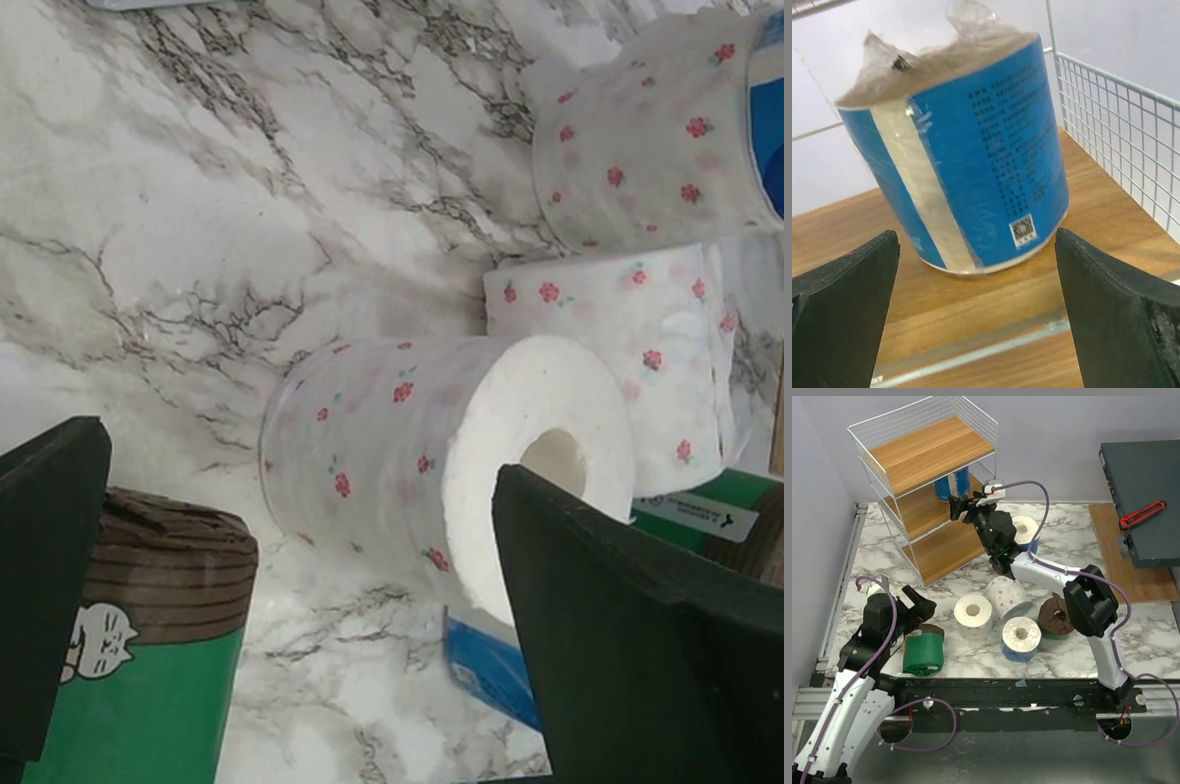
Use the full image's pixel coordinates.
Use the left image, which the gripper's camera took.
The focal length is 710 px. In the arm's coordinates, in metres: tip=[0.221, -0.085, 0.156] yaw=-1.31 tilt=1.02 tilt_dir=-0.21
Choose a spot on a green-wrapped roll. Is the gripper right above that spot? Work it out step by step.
Green-wrapped roll: at (125, 728)
Going straight down, the gripper lands at: (74, 439)
Error right in the picture ~ -0.019 m, after correcting for the viewing angle (in raw pixels, the point is right of the landing spot)
Error up in the picture ~ -0.064 m
Picture right, in the arm's axes = (cos(yaw), sin(yaw)) = (cos(-1.31), sin(-1.31)) = (0.258, -0.966)
Picture up, in the arm's axes = (-sin(yaw), cos(yaw)) = (0.966, 0.258)
Move = error right * picture right + error up * picture up = -0.019 * (0.258, -0.966) + (-0.064) * (0.966, 0.258) = (-0.067, 0.002) m
New position = tip + move = (0.221, -0.085) + (-0.067, 0.002) = (0.154, -0.083) m
Length of the move = sqrt((-0.067)**2 + 0.002**2) = 0.067 m
Lined up (within 0.02 m)? 0.067 >= 0.02, so no
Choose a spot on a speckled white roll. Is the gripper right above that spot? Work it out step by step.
Speckled white roll: at (432, 467)
Going straight down, the gripper lands at: (74, 439)
Error right in the picture ~ 0.082 m
Error up in the picture ~ -0.006 m
Picture right, in the arm's axes = (cos(yaw), sin(yaw)) = (cos(-1.31), sin(-1.31)) = (0.258, -0.966)
Picture up, in the arm's axes = (-sin(yaw), cos(yaw)) = (0.966, 0.258)
Move = error right * picture right + error up * picture up = 0.082 * (0.258, -0.966) + (-0.006) * (0.966, 0.258) = (0.015, -0.081) m
New position = tip + move = (0.221, -0.085) + (0.015, -0.081) = (0.236, -0.166) m
Length of the move = sqrt(0.015**2 + (-0.081)**2) = 0.082 m
Lined up (within 0.02 m)? 0.082 >= 0.02, so no
